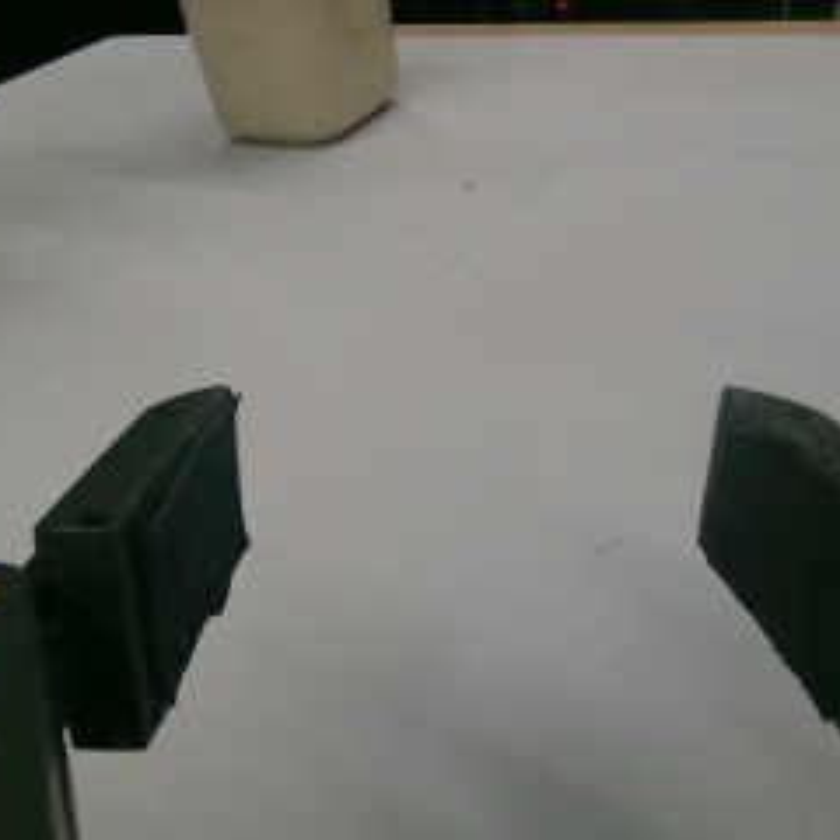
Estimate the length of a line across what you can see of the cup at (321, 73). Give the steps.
Real span ~ 9.6 cm
Edges: (204, 73), (397, 73)
Apparent span = 397 - 204 = 193 px
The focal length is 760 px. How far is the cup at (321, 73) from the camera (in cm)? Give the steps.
Distance from the camera = focal length * real span / apparent span = 760 * 9.6 / 193 = 37.8 cm
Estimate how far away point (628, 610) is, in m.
0.15
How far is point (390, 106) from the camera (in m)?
0.41
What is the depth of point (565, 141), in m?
0.33
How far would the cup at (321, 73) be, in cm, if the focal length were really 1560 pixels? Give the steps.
Distance from the camera = focal length * real span / apparent span = 1560 * 9.6 / 193 = 77.6 cm
